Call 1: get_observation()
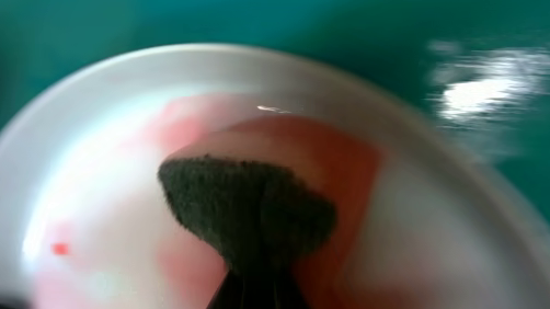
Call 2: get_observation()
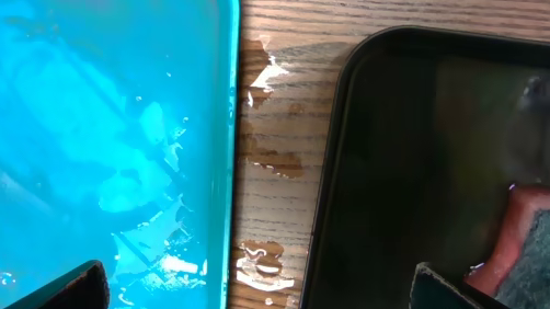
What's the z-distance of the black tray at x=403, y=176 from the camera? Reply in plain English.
Estimated at 0.191 meters.
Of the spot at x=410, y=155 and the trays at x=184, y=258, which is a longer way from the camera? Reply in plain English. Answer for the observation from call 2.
The trays at x=184, y=258 sit farther back.
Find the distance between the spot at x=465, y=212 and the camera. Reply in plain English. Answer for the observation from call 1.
0.097 meters.
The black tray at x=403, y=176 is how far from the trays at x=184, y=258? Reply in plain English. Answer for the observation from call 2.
Estimated: 0.139 meters.
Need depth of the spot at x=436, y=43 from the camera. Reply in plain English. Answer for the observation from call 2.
0.168 meters or so.
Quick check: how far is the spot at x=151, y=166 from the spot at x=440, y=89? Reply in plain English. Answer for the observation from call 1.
It's about 0.089 meters.
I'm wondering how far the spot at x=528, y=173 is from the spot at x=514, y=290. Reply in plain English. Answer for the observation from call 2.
I'd say 0.059 meters.
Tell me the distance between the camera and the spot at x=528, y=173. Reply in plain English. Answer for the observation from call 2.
It's 0.185 meters away.
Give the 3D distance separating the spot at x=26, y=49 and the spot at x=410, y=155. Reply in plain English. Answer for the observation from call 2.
Around 0.220 meters, point to point.
